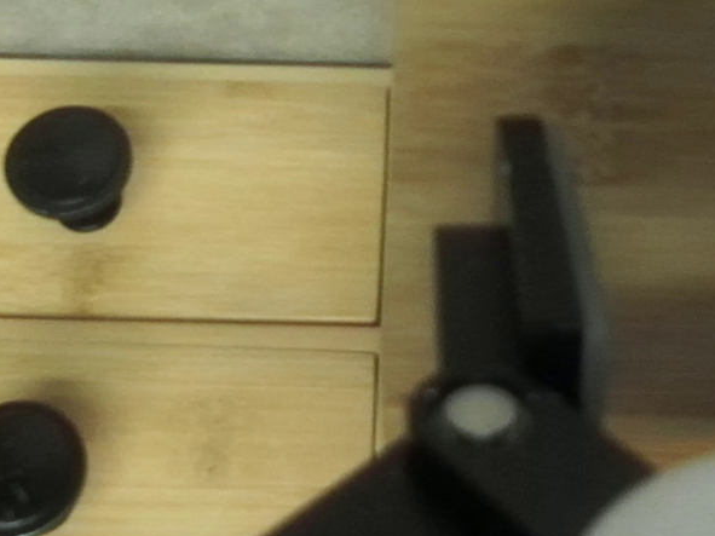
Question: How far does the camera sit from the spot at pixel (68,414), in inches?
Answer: I'd say 12.6 inches.

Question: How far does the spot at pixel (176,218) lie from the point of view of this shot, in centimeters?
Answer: Looks like 34.0 centimeters.

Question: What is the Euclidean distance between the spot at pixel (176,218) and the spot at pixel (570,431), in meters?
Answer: They're about 0.246 meters apart.

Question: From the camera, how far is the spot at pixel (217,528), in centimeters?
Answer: 30.8 centimeters from the camera.

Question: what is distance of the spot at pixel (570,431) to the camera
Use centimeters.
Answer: Roughly 10.4 centimeters from the viewpoint.

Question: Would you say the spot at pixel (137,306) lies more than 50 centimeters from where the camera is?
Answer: no

